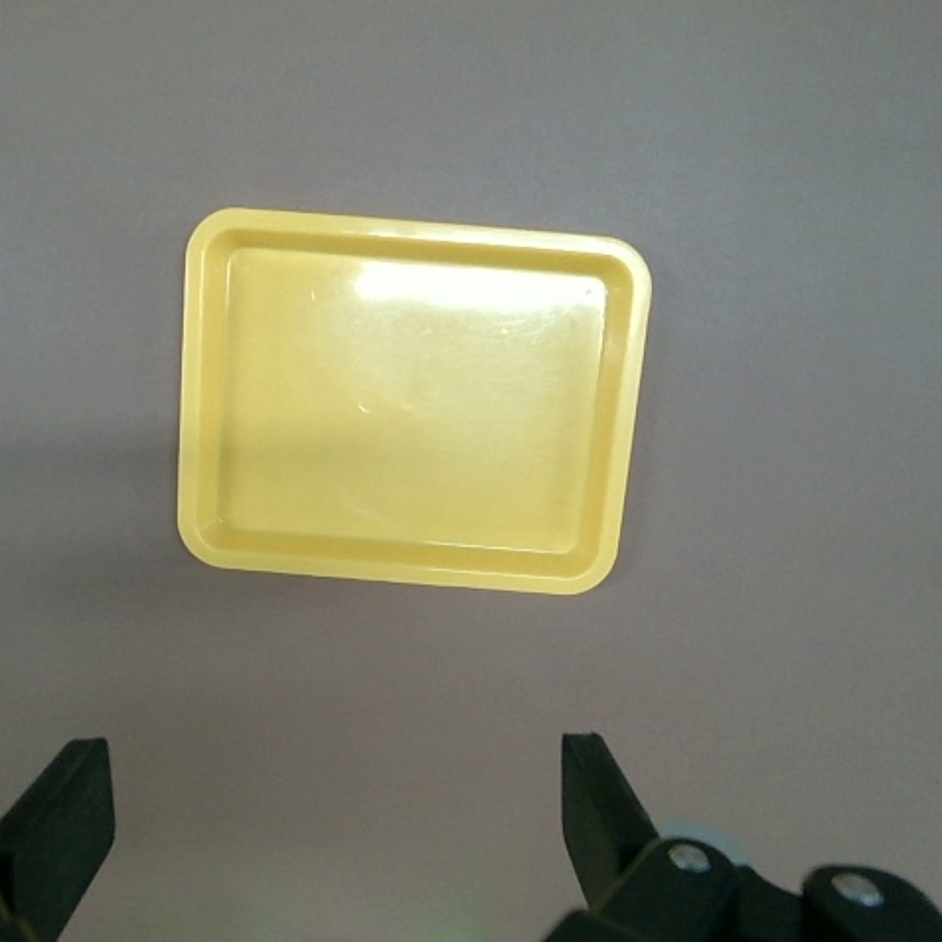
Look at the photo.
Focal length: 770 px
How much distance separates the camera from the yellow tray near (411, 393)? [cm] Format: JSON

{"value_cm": 58.7}

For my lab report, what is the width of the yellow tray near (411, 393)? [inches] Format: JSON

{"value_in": 13.0}

